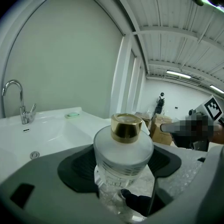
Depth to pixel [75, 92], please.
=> 0.76 m.
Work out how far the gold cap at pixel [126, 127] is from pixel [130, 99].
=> 2.36 m.
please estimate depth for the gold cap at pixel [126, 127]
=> 0.07 m.
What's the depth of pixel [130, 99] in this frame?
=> 2.29 m.
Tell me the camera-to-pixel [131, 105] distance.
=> 2.32 m.
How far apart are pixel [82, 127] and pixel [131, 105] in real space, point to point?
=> 2.12 m.
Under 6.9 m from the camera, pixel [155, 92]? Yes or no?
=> Yes.
